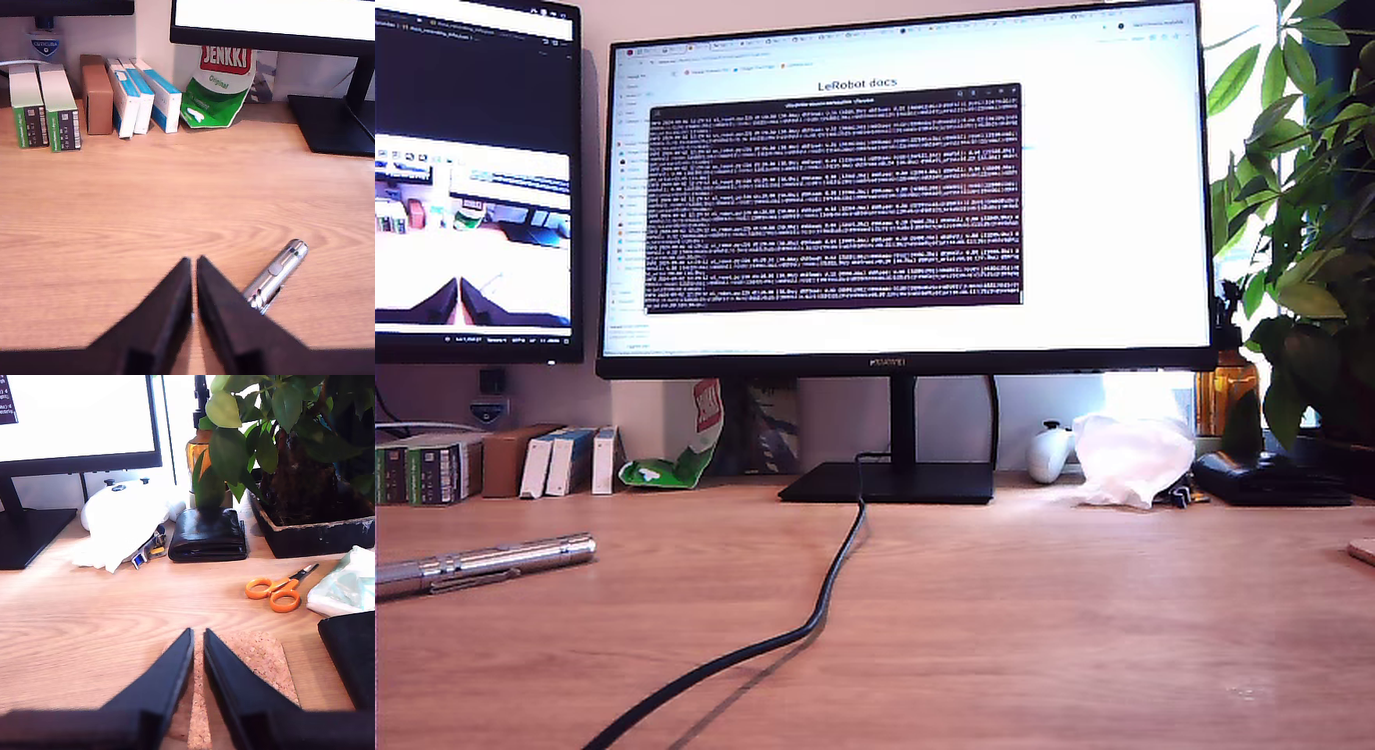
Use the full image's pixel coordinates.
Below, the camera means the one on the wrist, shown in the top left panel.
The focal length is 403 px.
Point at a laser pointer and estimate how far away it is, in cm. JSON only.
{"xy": [276, 274], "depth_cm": 29.0}
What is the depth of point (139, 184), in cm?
40.2
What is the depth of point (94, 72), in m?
0.516
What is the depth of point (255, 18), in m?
0.453
